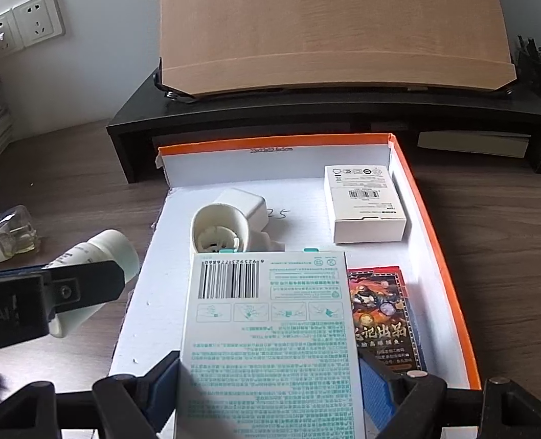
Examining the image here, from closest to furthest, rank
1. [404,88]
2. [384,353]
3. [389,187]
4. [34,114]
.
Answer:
[384,353] < [389,187] < [404,88] < [34,114]

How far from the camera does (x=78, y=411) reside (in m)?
0.076

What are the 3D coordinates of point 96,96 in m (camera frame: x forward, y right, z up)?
(0.568, -0.286, 0.212)

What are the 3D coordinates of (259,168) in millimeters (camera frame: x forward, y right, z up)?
(375, -11, 50)

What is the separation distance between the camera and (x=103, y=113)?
587mm

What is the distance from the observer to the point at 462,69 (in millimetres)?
340

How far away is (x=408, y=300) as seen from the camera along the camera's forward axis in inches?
9.31

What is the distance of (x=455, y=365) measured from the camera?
0.184 m

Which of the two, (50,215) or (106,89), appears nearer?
(50,215)

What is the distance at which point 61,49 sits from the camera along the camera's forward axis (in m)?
0.513

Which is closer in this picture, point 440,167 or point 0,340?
point 0,340

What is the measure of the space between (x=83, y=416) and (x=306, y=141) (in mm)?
315

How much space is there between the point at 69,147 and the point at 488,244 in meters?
0.568

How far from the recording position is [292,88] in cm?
36.7

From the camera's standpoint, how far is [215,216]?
264mm

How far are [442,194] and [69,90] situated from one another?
0.584 metres

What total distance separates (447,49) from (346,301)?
34.5cm
